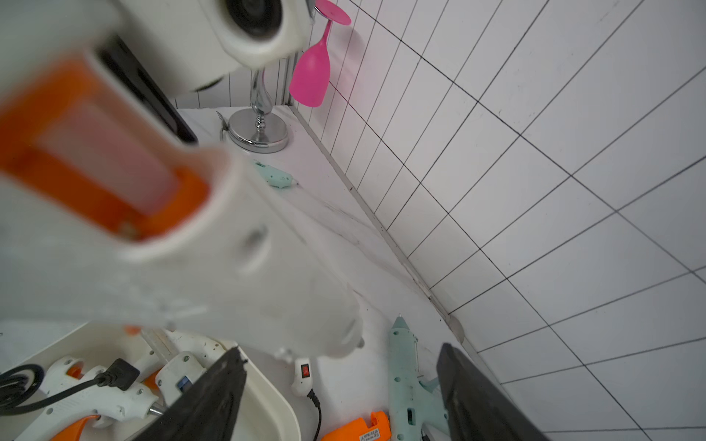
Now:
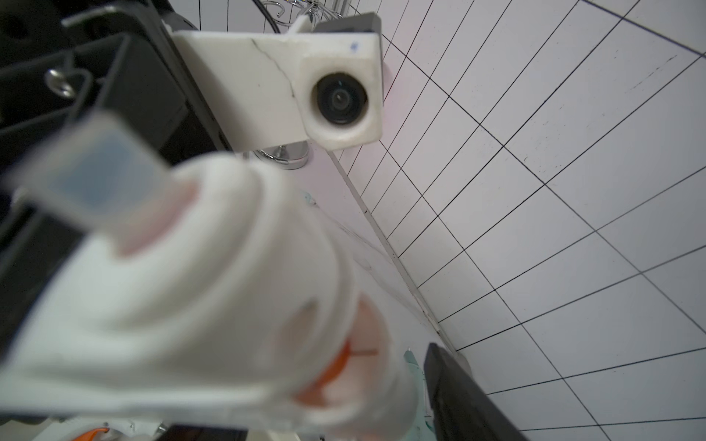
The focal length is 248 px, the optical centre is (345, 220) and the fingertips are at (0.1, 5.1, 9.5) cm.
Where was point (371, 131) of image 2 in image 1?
[291, 37]
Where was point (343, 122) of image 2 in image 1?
[260, 31]
